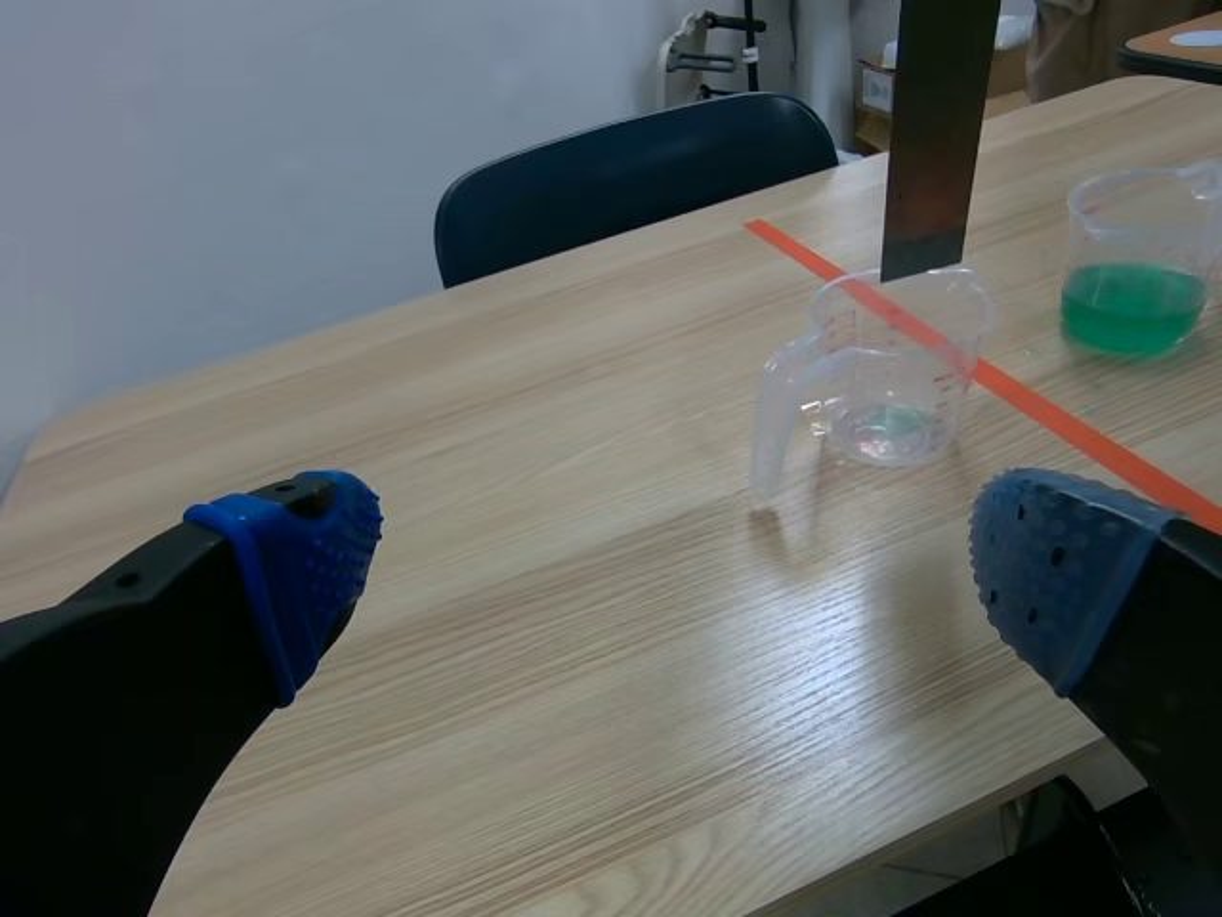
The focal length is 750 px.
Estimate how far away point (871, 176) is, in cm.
74.4
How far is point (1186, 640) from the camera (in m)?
0.078
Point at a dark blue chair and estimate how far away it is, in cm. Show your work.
Pixel: (631, 174)
Edge pixels: (433, 236), (816, 116)
Apparent size = √((816 − 433)² + (236 − 116)²) = 401 px
Real size ≈ 42.2 cm
Distance = focal length × real size / apparent size = 750 × 42.2 / 401 = 78.9 cm
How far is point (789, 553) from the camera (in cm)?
39.3
